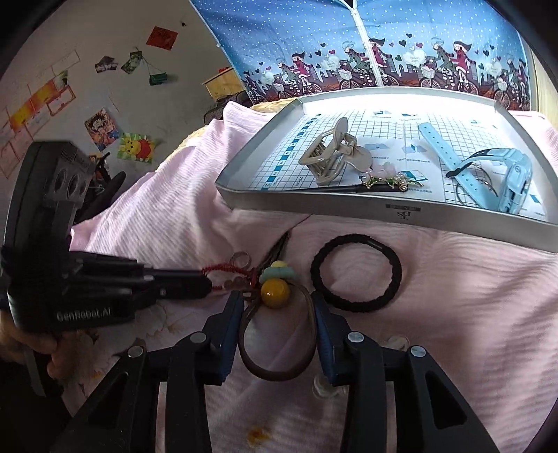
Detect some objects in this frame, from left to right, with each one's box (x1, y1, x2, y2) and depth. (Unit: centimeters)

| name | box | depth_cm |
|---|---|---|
| red braided bracelet | [201, 263, 257, 291] | 15.6 |
| white metal tray | [216, 87, 558, 253] | 24.6 |
| beige hair claw clip | [299, 117, 372, 186] | 17.1 |

